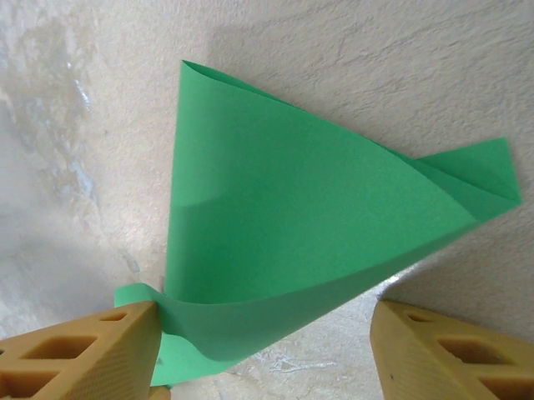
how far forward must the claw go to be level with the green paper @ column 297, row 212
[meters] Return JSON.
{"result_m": 0.010}

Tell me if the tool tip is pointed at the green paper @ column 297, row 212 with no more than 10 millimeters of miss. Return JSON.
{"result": false}

